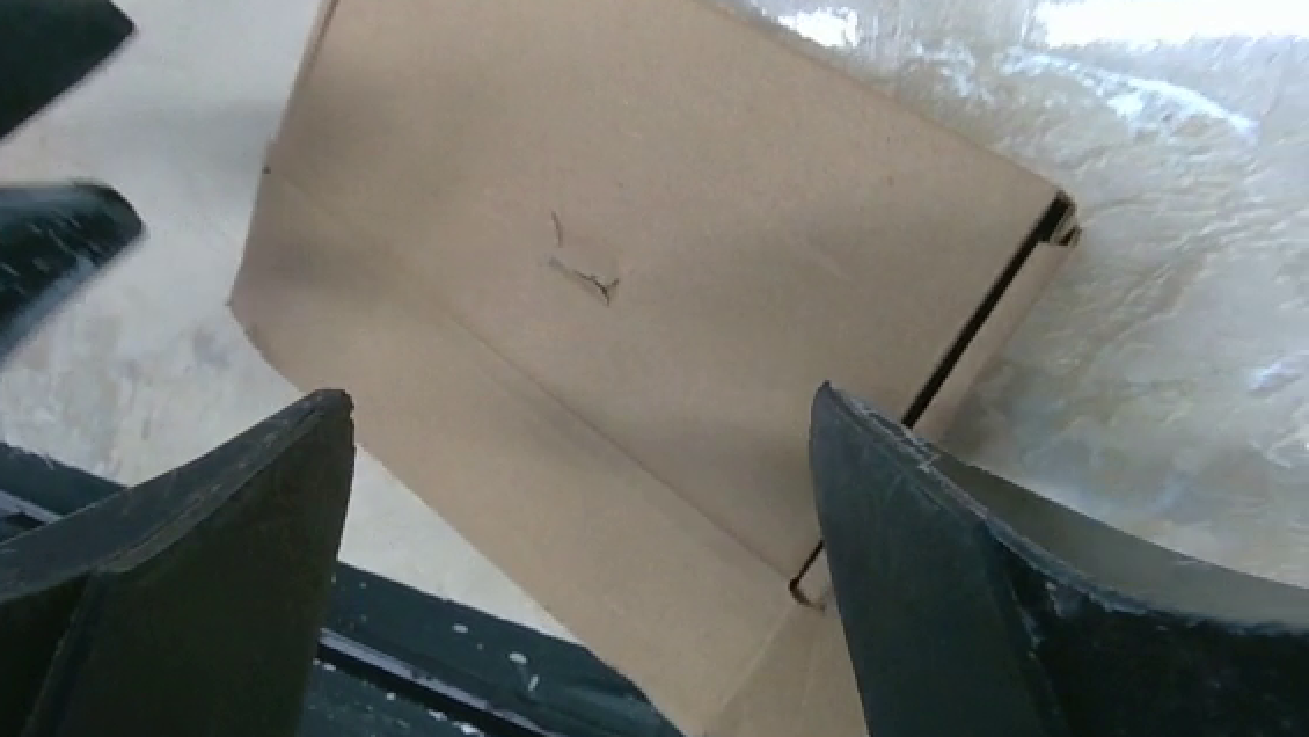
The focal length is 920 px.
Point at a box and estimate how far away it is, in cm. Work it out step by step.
Position in the image: (580, 225)
Endpoints: (489, 558), (753, 29)
Size in pixels = sqrt((753 - 489)^2 + (558 - 29)^2) = 591 px
Real size ≈ 13.3 cm
Distance = focal length * real size / size in pixels = 920 * 13.3 / 591 = 20.7 cm
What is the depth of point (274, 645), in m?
0.11
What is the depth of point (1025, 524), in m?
0.09
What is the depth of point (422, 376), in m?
0.23
